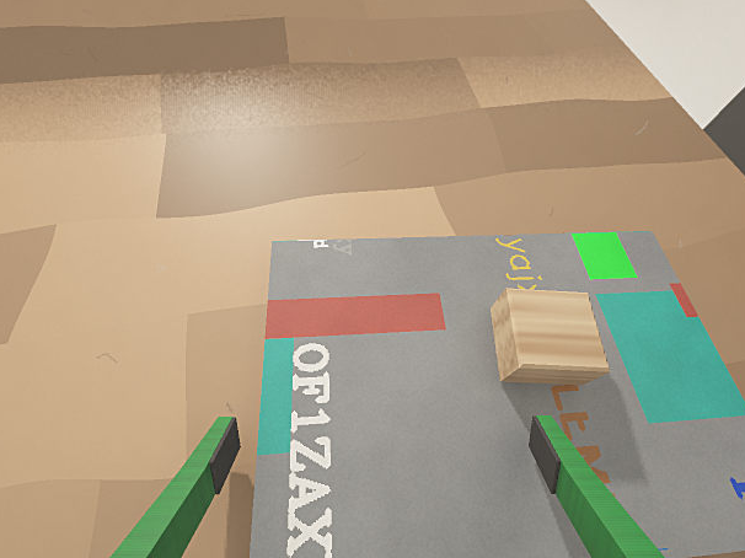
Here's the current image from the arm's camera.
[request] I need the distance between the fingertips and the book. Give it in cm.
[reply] Roughly 2.2 cm.
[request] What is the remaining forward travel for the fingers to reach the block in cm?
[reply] Roughly 1.3 cm.
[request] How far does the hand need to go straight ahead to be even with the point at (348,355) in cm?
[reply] Roughly 2.1 cm.
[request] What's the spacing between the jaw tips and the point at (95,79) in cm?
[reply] Roughly 24.5 cm.
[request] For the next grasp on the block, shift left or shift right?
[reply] Right.
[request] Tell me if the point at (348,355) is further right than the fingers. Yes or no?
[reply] No.
